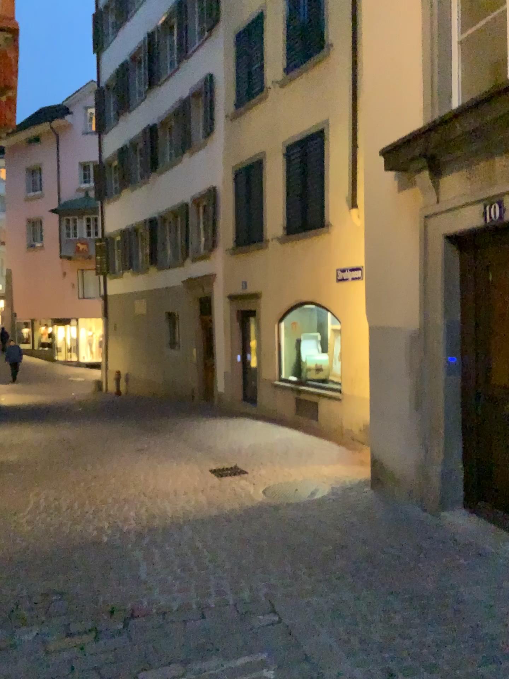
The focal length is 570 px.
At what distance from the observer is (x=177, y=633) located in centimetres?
291

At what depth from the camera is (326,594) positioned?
3.31m

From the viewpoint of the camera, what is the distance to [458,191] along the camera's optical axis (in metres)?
4.41

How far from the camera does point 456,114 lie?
4.04 meters

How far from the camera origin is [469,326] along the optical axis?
465 cm

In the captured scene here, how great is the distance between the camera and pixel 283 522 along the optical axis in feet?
15.2

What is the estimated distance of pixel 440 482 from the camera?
4.81 meters

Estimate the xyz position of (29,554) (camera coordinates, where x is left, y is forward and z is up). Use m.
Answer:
(1.62, 4.09, -1.61)

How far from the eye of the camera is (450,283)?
4.68 metres

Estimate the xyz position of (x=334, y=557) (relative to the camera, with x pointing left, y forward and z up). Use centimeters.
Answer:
(-55, 387, -154)

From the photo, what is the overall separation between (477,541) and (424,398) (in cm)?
126

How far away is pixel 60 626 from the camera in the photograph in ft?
9.99

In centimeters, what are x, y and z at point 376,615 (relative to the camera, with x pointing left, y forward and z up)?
(-66, 303, -152)

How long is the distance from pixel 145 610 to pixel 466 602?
5.88 feet
